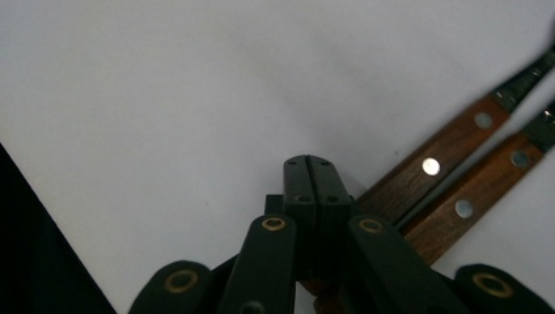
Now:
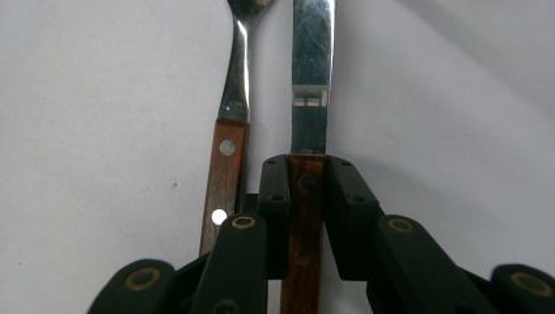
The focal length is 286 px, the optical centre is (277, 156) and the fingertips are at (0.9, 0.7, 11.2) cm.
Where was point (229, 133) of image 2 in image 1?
[494, 111]
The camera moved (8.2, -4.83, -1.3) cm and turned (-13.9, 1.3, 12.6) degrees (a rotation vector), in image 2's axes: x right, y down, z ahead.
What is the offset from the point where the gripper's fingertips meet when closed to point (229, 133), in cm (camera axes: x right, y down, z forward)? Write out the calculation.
Same point in image 1: (494, 111)
Lens distortion: small
Without the rotation = (494, 111) rotated by (13.9, -1.3, -12.6) degrees = (479, -13)
Parallax in x = 479 - 229 = 250 px
Pixels from centre = 479 - 277 = 202 px
Depth = (focal length * move right - pixels from centre * move ahead) / parallax = (286 * 8.2 - 202 * (-1.3)) / 250 = (2345.2 - (-262.6)) / 250 = 2607.8 / 250 = 10.4 cm
Right of the camera = (x - centre x) * depth / focal length = (229 - 277) * 10.4 / 286 = -1.7 cm
Down from the camera = (y - centre y) * depth / focal length = (133 - 156) * 10.4 / 286 = -0.8 cm
From the fingertips = (right, down, depth) - fingertips = (-1.7, -0.8, 10.4) - (0.9, 0.7, 11.2) = (-2.6, -1.5, -0.8) cm
Between the fingers? maybe
